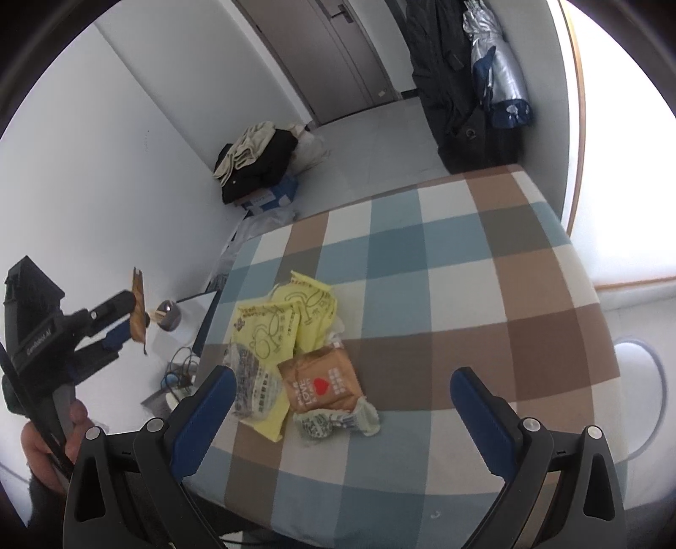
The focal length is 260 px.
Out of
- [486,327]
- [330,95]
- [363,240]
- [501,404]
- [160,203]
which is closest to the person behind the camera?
[501,404]

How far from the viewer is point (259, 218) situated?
116.6 cm

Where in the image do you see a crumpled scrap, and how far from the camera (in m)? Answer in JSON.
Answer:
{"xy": [333, 420], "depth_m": 0.175}

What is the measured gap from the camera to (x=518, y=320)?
170 millimetres

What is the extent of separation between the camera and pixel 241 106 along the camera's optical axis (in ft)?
4.56

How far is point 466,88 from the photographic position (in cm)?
29.0

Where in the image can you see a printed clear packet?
(253, 388)

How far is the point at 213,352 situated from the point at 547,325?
0.36m

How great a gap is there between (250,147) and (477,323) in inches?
48.61

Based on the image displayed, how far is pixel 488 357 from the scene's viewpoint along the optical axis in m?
0.17

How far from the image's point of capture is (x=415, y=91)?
175.2cm

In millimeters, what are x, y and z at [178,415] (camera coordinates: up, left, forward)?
(-41, 56, 67)

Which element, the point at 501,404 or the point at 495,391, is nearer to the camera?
the point at 501,404

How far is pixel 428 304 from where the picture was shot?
0.22 metres

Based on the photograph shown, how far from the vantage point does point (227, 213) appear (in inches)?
50.67

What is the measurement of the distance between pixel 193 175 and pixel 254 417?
1.31 m

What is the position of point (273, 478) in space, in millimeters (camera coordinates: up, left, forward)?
(-165, 63, 182)

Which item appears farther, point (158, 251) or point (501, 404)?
point (158, 251)

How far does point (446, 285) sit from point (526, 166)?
36.6cm
